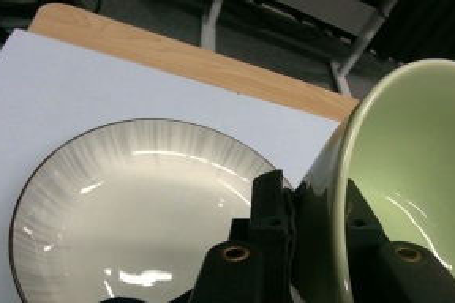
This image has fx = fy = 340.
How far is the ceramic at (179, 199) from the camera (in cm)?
21.3
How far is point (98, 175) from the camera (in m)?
0.22
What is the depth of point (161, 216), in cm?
23.4
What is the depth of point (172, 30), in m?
1.48
